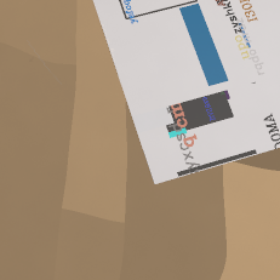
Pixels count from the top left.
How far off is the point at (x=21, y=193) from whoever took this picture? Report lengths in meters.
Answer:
0.226
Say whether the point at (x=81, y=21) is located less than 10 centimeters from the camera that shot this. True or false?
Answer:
false
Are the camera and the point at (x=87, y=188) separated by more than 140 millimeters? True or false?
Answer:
true
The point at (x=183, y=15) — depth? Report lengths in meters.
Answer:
0.263
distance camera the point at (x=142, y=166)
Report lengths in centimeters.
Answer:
23.9
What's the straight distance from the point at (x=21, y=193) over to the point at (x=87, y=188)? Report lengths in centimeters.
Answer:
3.3
